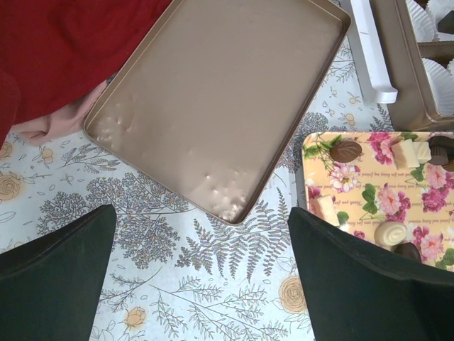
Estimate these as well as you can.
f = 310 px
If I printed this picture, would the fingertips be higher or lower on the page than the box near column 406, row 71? Lower
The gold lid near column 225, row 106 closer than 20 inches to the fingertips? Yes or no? Yes
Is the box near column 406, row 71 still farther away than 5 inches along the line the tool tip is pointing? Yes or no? Yes
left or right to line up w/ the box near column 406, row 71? Right
